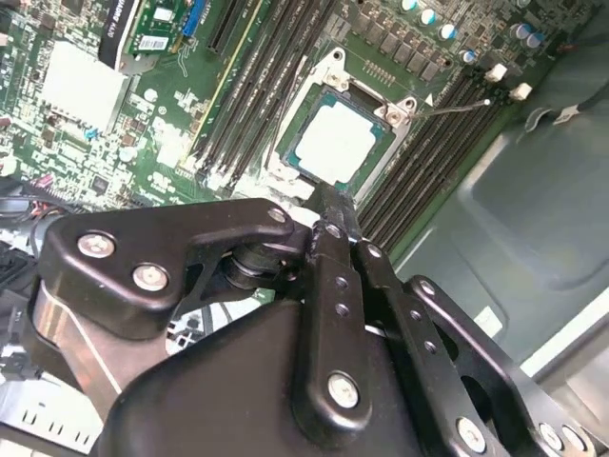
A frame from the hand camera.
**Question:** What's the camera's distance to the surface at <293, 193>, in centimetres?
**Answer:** 27 centimeters

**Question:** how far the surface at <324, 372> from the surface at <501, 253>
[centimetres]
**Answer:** 17 centimeters

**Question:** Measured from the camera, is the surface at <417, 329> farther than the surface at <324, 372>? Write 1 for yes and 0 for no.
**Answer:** 1

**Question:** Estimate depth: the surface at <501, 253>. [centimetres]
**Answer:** 20 centimeters

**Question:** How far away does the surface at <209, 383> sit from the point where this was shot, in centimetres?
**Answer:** 6 centimeters

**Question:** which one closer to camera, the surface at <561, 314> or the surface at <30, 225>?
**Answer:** the surface at <561, 314>

